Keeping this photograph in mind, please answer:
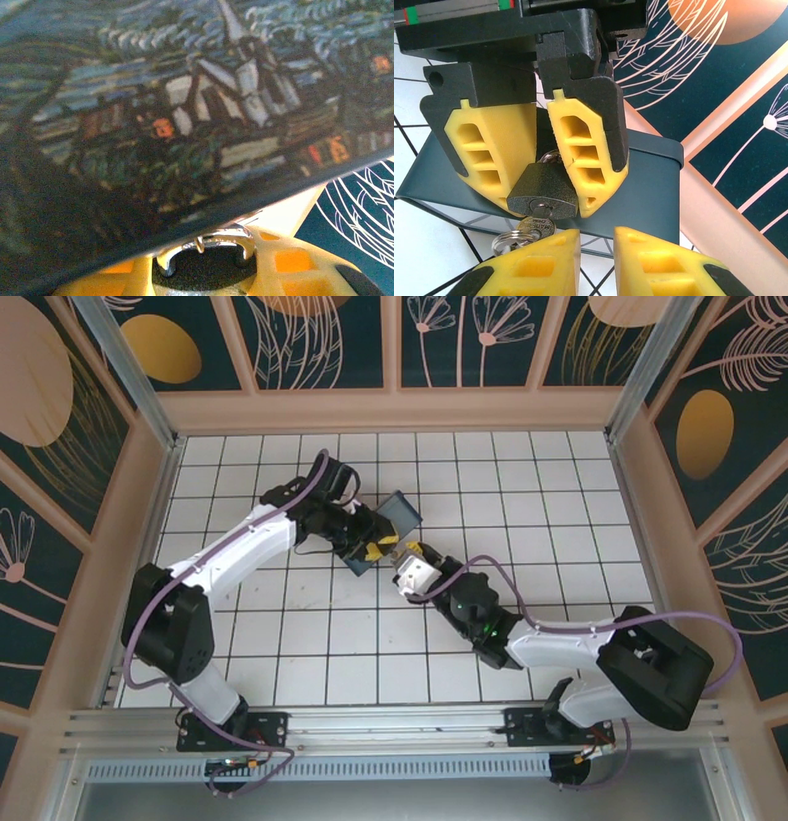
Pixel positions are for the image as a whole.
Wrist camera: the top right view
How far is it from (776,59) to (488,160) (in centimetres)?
55.3

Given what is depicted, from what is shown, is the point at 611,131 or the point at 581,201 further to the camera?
the point at 581,201

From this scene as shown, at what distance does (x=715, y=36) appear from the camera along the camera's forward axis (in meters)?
0.497

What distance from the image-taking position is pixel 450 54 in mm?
93

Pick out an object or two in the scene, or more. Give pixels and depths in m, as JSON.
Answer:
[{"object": "padlock", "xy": [541, 188], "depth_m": 0.109}, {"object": "key", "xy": [534, 226], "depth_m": 0.105}]

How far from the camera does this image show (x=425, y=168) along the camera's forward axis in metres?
0.139

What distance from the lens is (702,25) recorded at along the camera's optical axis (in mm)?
507

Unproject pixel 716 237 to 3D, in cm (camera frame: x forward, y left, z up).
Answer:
(53.2, -27.8, -19.2)

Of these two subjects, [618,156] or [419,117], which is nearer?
[618,156]

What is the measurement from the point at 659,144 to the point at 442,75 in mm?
130

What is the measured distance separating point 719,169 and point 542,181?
505mm

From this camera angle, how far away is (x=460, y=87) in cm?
8.9

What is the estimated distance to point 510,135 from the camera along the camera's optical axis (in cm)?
11.2

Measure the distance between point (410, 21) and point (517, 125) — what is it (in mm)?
54

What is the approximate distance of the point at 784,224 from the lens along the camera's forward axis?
1.553 ft

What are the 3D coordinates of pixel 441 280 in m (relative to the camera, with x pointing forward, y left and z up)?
(0.212, 0.131, -0.114)

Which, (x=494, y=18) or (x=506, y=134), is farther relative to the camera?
(x=506, y=134)

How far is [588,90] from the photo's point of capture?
0.268 feet
